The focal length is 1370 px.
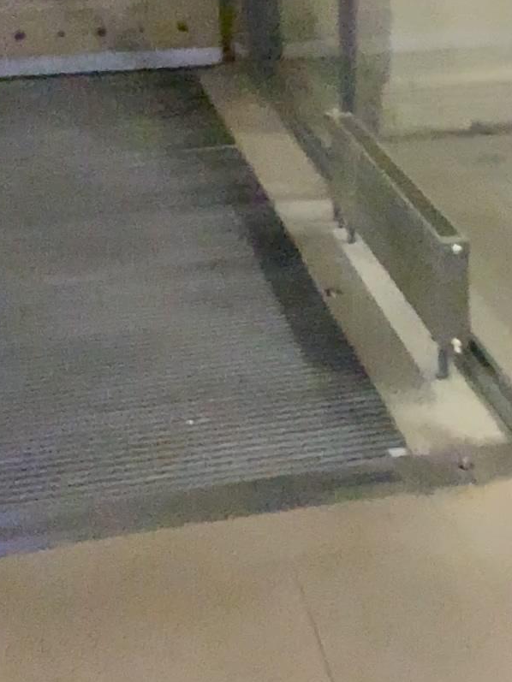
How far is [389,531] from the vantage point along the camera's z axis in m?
2.78

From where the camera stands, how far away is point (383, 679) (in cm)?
235

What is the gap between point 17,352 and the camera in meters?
3.64

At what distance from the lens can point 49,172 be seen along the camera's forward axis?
4.99m

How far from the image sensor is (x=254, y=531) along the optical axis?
9.19 feet

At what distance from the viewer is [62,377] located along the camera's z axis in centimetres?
349

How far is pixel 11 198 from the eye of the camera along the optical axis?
4755mm

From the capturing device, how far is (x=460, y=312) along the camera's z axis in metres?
3.45

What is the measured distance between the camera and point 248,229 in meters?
4.40
